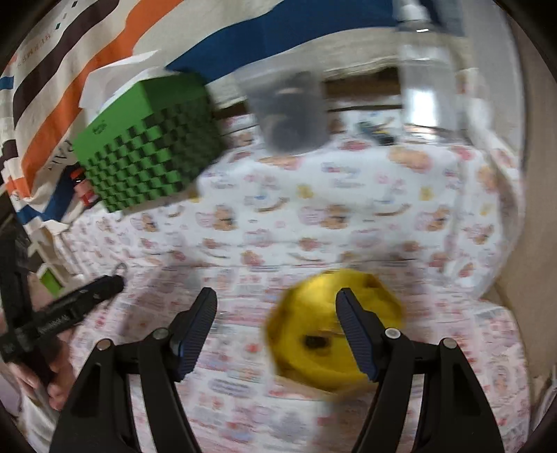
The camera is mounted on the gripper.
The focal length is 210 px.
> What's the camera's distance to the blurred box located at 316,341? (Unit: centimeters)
17.0
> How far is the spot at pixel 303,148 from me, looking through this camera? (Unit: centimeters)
20.6
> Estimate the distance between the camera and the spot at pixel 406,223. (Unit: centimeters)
20.7
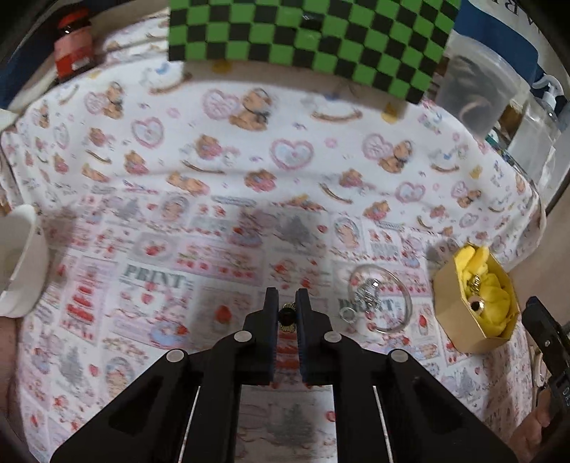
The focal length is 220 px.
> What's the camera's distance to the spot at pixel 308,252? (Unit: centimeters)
19.3
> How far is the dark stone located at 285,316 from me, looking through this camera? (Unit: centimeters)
11.7
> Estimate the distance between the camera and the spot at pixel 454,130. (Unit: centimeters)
13.8
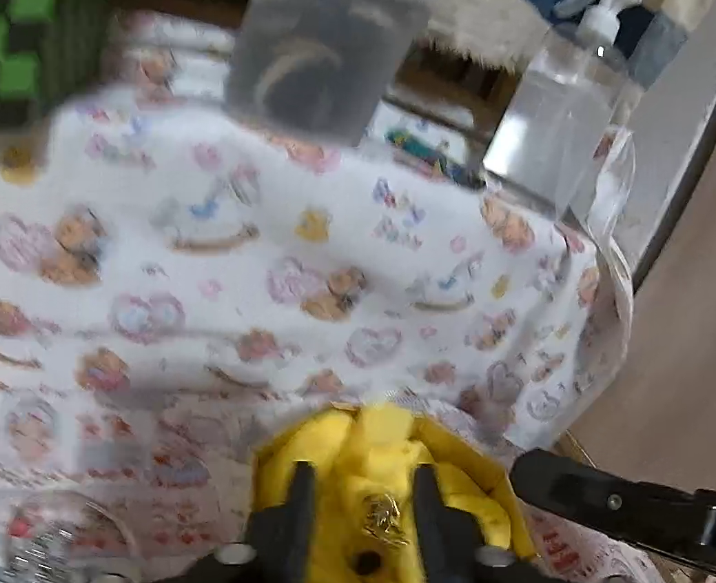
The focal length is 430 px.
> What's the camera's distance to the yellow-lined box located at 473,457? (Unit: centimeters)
18.8
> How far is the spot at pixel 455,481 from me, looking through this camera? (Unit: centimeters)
18.3
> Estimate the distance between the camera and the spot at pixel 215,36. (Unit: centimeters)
21.6
